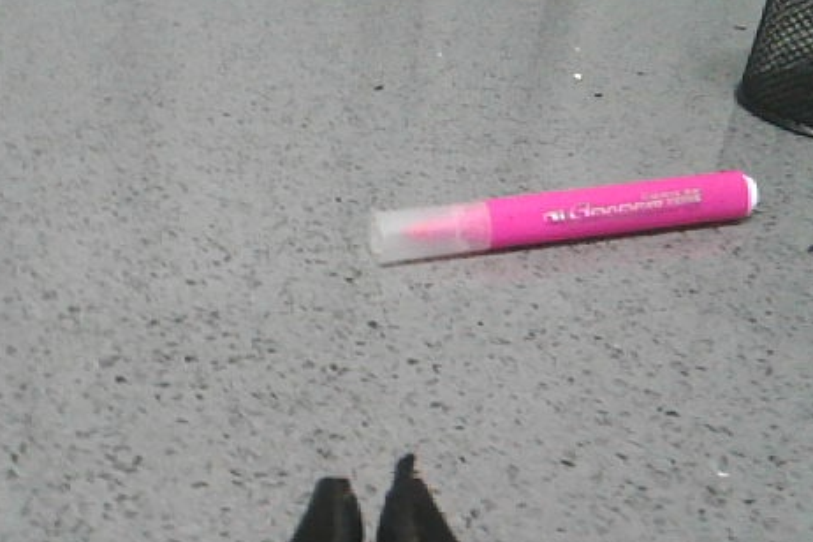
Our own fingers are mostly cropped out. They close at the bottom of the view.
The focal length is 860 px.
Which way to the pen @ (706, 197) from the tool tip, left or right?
Right

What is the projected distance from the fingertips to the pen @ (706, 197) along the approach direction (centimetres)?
17.3 cm

